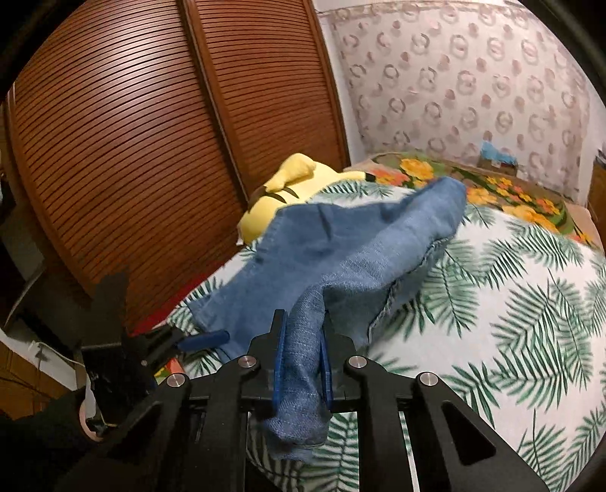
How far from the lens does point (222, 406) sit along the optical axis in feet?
0.201

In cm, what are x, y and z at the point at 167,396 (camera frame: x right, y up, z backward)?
(-4.4, -4.5, -6.1)

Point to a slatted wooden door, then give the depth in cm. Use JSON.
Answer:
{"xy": [132, 151], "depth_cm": 53.0}

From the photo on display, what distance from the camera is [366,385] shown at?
0.232 feet

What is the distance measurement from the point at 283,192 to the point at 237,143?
271 millimetres

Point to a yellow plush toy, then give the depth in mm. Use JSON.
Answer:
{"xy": [280, 197], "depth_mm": 702}

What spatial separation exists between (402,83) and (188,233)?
75.47 inches

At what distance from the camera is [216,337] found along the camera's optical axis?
0.729 ft

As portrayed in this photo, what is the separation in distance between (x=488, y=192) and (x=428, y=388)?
46.97 inches

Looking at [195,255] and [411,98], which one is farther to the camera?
[411,98]

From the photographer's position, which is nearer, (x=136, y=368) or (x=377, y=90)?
(x=136, y=368)

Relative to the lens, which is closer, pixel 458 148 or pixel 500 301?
pixel 500 301

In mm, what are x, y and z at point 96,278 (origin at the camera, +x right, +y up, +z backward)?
(-631, -62, -544)

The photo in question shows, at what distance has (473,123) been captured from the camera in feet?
4.159

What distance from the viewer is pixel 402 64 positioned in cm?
130.5

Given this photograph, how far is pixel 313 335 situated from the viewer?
0.108 m

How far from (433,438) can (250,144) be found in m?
0.936

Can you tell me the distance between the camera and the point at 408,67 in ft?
4.227

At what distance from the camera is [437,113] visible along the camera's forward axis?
142.2cm
